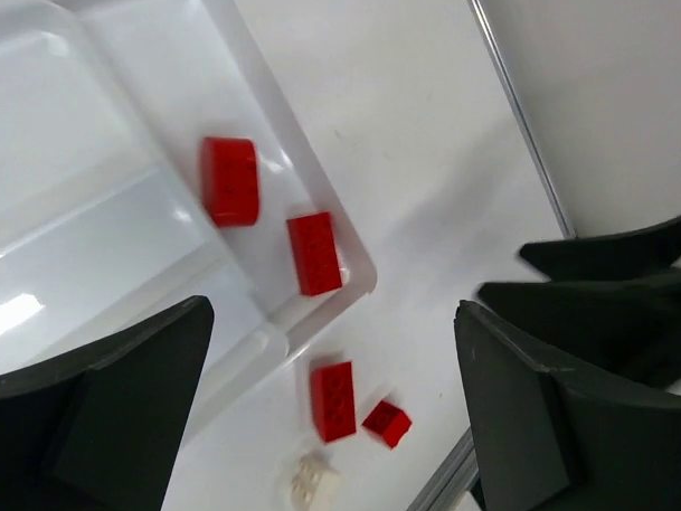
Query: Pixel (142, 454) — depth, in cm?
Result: About 10.1 centimeters.
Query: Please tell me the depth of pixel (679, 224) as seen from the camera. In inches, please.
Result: About 9.9 inches.
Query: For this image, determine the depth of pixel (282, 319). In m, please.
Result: About 0.356 meters.
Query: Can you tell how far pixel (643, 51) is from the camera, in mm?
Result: About 447 millimeters.
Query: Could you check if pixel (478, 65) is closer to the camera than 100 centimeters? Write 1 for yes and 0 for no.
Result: 1
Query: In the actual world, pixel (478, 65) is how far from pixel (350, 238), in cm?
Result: About 27.1 centimeters.
